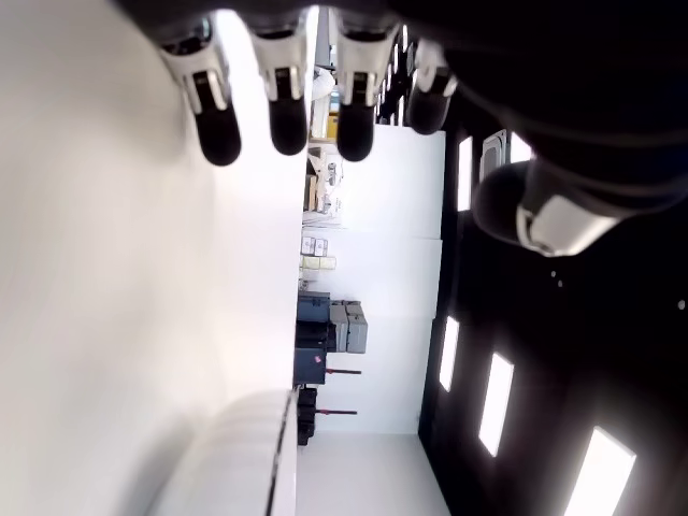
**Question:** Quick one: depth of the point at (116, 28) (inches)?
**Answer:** Around 2.7 inches

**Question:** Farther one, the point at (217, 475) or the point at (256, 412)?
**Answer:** The point at (256, 412)

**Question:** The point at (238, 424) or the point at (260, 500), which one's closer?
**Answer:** The point at (260, 500)

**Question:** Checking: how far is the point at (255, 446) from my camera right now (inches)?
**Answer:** Around 3.5 inches

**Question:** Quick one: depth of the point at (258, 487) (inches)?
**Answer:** Around 3.0 inches

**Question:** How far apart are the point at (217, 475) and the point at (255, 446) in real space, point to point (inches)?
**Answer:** Around 0.5 inches

